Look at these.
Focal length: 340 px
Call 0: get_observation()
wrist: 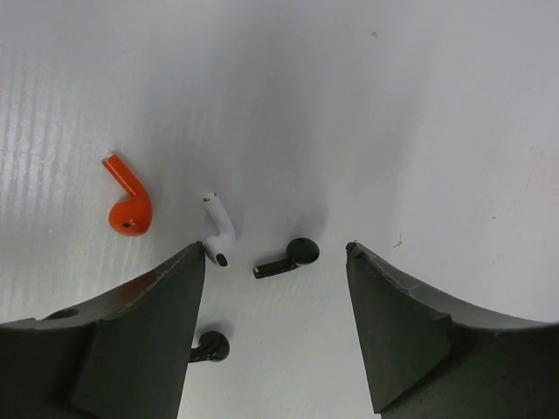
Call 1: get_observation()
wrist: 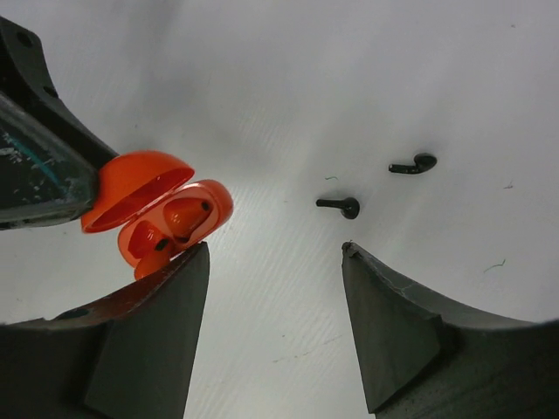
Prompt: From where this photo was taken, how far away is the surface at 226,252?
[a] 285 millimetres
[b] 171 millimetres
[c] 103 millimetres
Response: [a] 285 millimetres

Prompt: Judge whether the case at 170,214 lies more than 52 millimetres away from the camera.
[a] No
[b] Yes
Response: [b] Yes

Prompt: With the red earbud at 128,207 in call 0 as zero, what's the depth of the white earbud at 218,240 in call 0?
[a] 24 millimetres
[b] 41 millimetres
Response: [a] 24 millimetres

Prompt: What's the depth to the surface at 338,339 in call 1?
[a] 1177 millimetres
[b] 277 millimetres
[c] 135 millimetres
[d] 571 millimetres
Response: [b] 277 millimetres

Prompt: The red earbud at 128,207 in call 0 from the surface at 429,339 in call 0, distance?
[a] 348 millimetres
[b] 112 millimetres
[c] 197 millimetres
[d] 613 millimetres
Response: [b] 112 millimetres

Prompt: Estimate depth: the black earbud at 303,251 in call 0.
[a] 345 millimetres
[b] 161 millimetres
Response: [b] 161 millimetres

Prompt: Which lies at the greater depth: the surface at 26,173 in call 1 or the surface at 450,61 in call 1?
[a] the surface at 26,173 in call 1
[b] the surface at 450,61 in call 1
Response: [b] the surface at 450,61 in call 1

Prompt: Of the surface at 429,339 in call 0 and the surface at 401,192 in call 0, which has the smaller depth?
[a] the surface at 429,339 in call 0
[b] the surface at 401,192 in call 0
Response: [a] the surface at 429,339 in call 0

